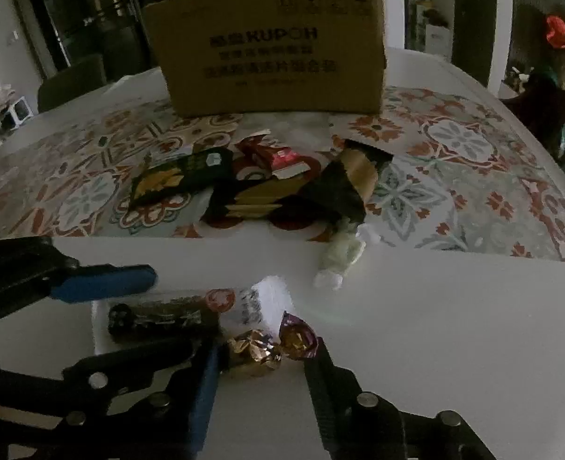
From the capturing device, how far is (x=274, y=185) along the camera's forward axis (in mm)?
184

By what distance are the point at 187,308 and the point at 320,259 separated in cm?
7.5

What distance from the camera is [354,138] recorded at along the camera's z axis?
0.24 meters

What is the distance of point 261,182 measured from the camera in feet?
0.63

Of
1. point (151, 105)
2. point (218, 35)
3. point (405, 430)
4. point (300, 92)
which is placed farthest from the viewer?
point (151, 105)

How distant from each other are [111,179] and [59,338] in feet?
0.55

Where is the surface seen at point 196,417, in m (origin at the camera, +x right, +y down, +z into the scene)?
(-0.023, 0.051, 0.064)

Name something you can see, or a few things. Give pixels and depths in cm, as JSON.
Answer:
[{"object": "bar", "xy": [164, 315], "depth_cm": 12.2}, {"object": "cardboard box", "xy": [272, 53], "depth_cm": 23.6}, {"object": "patterned mat", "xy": [468, 156], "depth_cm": 21.8}, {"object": "purple-and-gold candy", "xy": [298, 336], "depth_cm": 10.1}, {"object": "pale wrapped sweet", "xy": [340, 256], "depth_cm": 14.4}, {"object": "gold foil candy", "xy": [253, 352], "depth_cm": 10.7}]

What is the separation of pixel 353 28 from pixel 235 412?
0.29 m

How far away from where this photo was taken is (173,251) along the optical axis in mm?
171

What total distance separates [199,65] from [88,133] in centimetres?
25.0

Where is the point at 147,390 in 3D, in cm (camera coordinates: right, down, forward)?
(-6.4, 7.5, 11.1)

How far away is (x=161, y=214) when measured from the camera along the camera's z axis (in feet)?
0.64

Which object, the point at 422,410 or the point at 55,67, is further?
the point at 55,67

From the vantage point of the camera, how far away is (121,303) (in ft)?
0.43

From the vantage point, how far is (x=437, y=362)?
11.0 centimetres

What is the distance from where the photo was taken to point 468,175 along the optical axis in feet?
0.65

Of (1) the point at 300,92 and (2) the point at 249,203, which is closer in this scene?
(2) the point at 249,203
